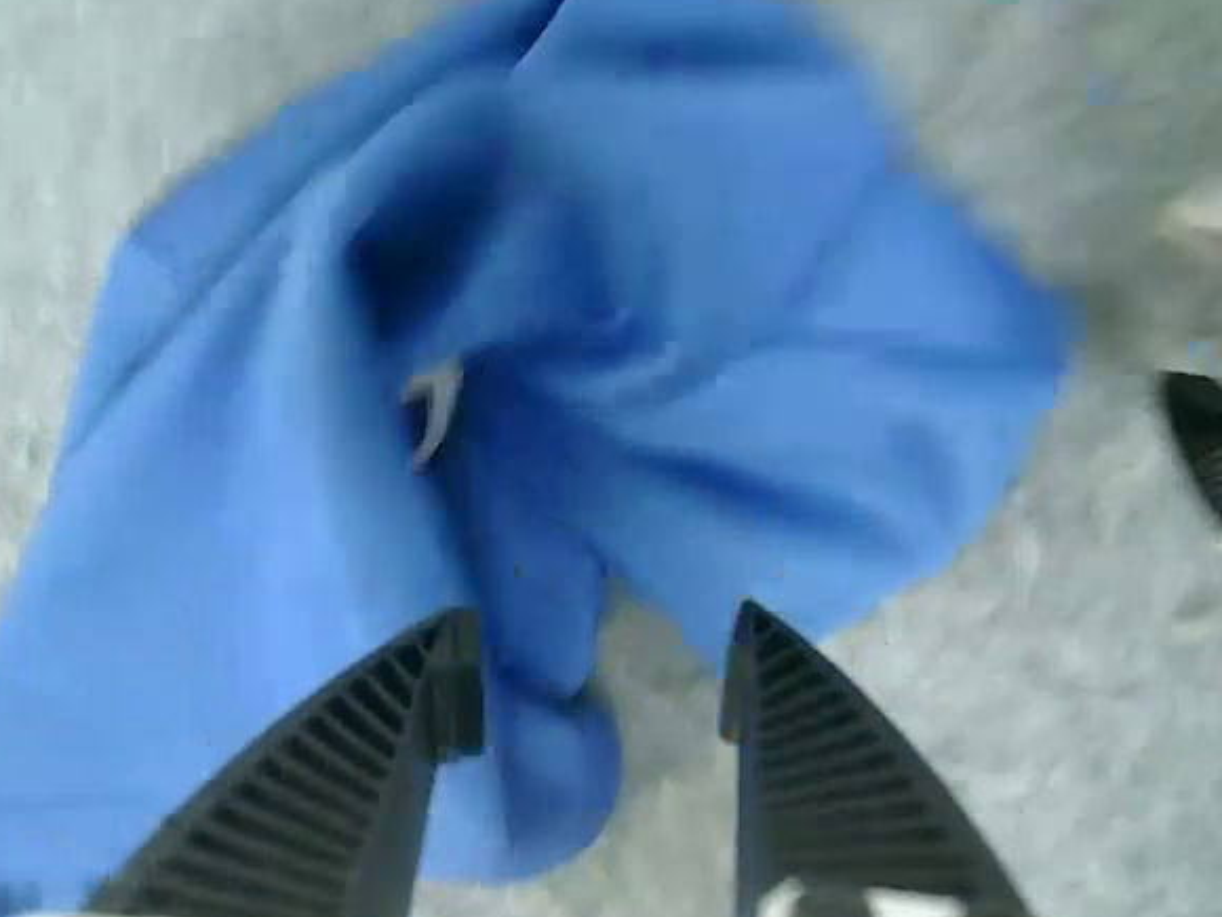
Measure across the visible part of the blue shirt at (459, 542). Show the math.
Physical span ~ 16.6 cm
Edges: (178, 186), (619, 744)
Span in the image = sqrt((619 - 178)**2 + (744 - 186)**2) = 711 px
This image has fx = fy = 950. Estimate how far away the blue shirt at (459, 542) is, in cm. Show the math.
Distance from the camera = focal length * physical span / span in the image = 950 * 16.6 / 711 = 22.2 cm
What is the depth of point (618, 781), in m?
0.231
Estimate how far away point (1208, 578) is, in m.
0.211
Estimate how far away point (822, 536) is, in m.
0.215
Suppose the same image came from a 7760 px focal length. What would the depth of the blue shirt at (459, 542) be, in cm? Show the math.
Distance from the camera = focal length * physical span / span in the image = 7760 * 16.6 / 711 = 181.2 cm
